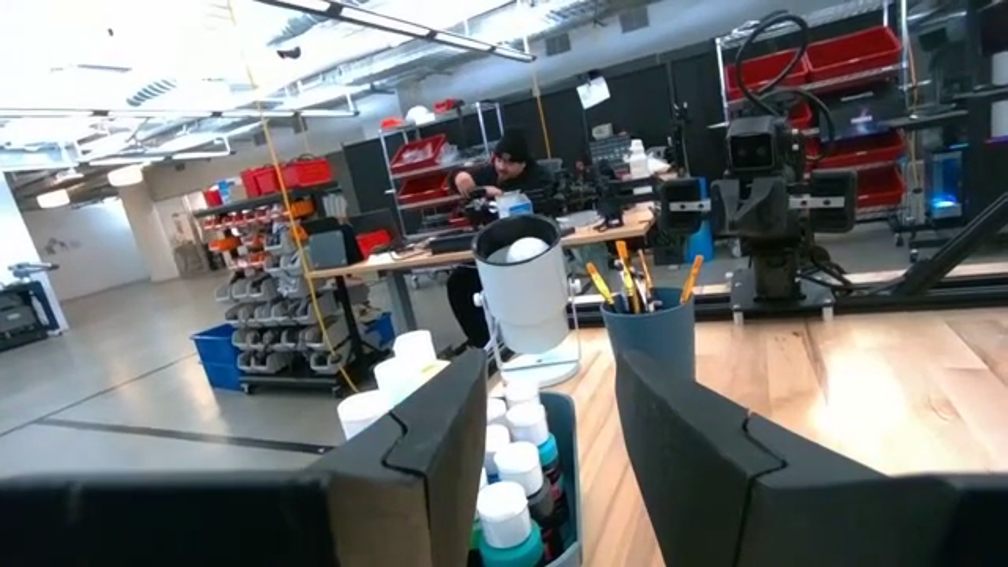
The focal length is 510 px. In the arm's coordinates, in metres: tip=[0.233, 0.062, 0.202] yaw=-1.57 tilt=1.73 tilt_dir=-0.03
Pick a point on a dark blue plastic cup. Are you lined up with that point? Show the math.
Dark blue plastic cup: pixel (649, 333)
Spot straight below the gripper: below the picture
Offset right in the picture ≈ 0.096 m
Offset up in the picture ≈ 0.324 m
Picture right, in the arm's axes = (cos(yaw), sin(yaw)) = (cos(-1.57), sin(-1.57)) = (0.001, -1.000)
Picture up, in the arm's axes = (-sin(yaw), cos(yaw)) = (1.000, 0.001)
Move = offset right × picture right + offset up × picture up = 0.096 × (0.001, -1.000) + 0.324 × (1.000, 0.001) = (0.324, -0.096) m
Goal = tip + move = (0.233, 0.062) + (0.324, -0.096) = (0.557, -0.034) m
Distance to move = √(0.324² + (-0.096)²) = 0.338 m
Lined up (within 0.02 m)? 0.338 ≥ 0.02, so no
